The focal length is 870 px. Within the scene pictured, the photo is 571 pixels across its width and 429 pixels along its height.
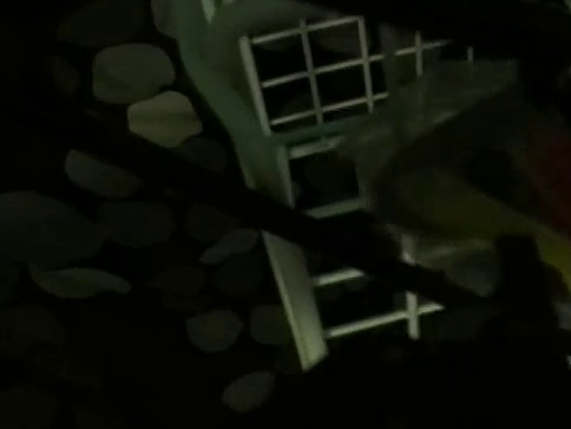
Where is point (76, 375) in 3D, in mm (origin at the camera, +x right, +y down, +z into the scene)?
(-184, 144, 821)

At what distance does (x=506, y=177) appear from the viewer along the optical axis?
6.28 inches

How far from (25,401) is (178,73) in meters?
0.372

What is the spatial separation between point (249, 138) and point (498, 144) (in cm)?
4.8

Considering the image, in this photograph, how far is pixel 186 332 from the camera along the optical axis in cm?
82.4

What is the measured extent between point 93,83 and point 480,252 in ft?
1.536

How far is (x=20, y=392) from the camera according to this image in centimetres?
81.4

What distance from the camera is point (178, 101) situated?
24.71 inches

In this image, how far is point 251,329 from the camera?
2.774ft

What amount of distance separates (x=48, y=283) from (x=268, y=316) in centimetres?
20.5

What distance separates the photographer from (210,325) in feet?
2.702

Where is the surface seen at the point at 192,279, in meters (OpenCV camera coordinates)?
(-0.077, 0.056, 0.767)

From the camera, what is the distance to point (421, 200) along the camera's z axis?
168 millimetres

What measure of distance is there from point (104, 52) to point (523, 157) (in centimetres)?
46.0

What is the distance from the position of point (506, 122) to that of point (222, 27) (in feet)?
0.182

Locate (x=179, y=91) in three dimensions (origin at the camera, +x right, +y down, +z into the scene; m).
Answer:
(-0.072, -0.086, 0.624)

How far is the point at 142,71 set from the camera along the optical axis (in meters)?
0.601

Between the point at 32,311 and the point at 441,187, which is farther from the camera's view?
the point at 32,311

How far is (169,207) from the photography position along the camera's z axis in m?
0.690
